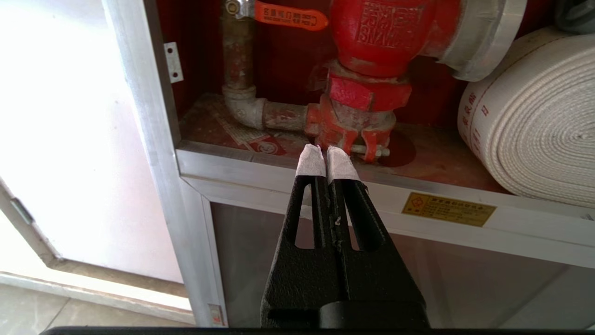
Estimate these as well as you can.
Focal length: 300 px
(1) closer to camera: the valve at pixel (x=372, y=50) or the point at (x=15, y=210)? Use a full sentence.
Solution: Of the valve at pixel (x=372, y=50) and the point at (x=15, y=210), nearest the camera position is the valve at pixel (x=372, y=50).
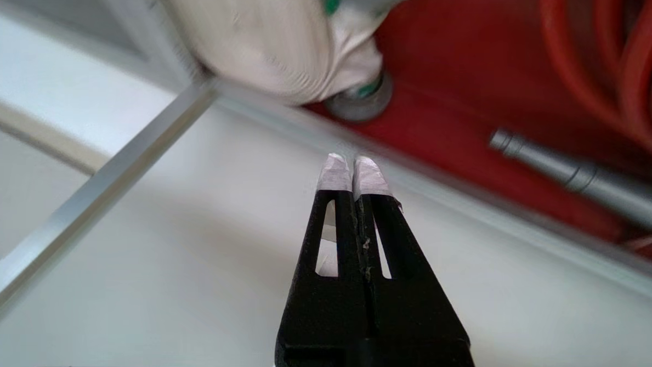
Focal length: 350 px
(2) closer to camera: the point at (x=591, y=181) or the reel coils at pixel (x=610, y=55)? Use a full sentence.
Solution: Of the point at (x=591, y=181) and the reel coils at pixel (x=610, y=55), nearest the camera position is the reel coils at pixel (x=610, y=55).
